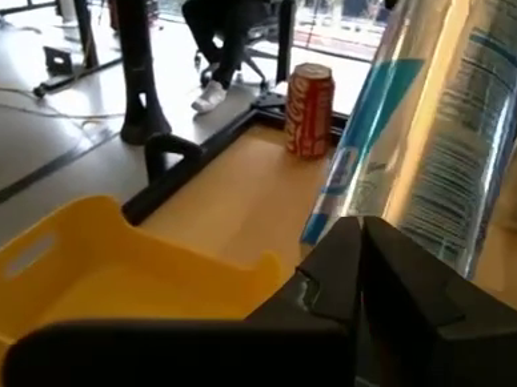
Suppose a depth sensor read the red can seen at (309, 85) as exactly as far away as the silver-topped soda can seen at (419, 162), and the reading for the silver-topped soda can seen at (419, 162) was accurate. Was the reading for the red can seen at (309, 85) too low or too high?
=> Too low.
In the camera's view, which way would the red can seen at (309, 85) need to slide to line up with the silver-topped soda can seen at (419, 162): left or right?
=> Right.
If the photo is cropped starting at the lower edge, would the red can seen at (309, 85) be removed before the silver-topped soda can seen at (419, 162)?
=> No.
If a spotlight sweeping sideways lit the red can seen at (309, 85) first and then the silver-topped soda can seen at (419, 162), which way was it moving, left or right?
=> Right.
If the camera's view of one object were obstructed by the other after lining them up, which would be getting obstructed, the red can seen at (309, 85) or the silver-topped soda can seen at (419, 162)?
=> The red can.
